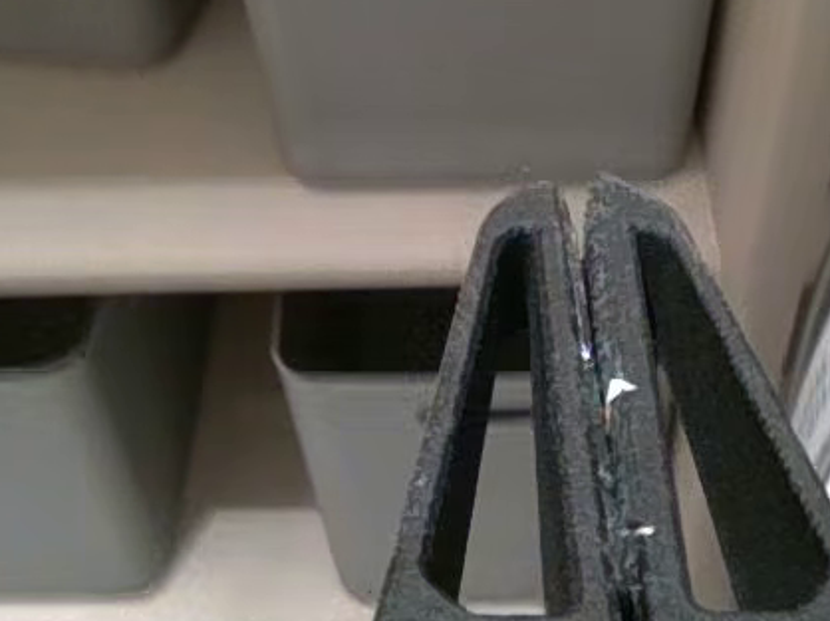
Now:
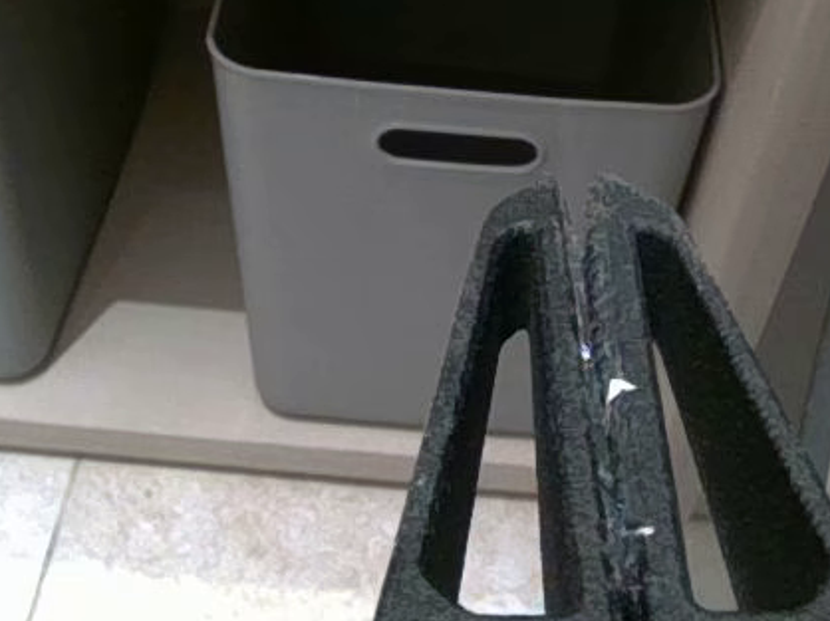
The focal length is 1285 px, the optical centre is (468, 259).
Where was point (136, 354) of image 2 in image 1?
[234, 566]
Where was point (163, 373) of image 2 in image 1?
[260, 572]
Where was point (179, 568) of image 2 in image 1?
out of view
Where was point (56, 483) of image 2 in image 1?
out of view
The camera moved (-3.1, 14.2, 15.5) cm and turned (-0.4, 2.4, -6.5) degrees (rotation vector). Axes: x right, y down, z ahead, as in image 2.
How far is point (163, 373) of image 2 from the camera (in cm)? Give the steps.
In image 1: (260, 572)
Lens distortion: small
Corrected for the turn = (260, 572) rotated by (0.4, -2.4, 6.5) degrees = (171, 536)
Parallax in y = 536 − 373 = 163 px
Pixels from centre = 536 − 259 = 277 px
Depth = (focal length × move down − pixels from centre × move ahead) ÷ parallax = (1285 × 14.2 − 277 × 15.5) ÷ 163 = (18247 − 4293.5) ÷ 163 = 13953.5 ÷ 163 = 85.6 cm
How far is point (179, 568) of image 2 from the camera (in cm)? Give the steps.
In image 1: out of view, so can't triangulate
Estimated depth ≈ 78.5 cm
